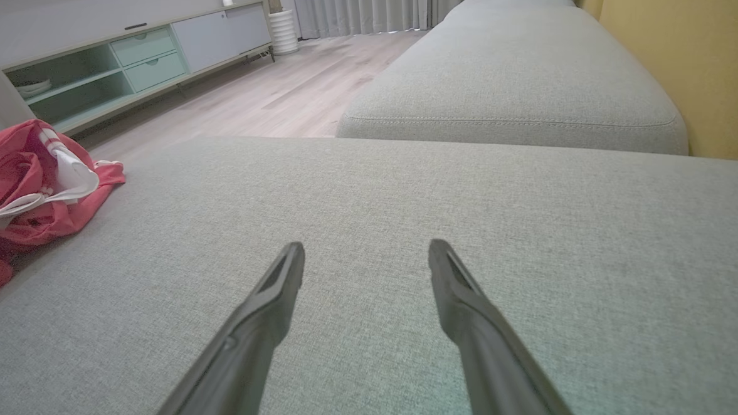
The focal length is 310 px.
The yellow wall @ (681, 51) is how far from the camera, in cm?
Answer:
That's 51.6 centimeters.
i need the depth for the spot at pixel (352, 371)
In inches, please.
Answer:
Close to 5.9 inches.
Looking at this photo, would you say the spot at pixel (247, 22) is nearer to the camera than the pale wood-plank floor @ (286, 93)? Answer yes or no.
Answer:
No.
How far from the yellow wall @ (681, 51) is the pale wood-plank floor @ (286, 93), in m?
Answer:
1.938 meters
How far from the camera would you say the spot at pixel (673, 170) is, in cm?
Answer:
26.0 centimeters.
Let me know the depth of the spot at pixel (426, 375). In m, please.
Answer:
0.142 meters from the camera.
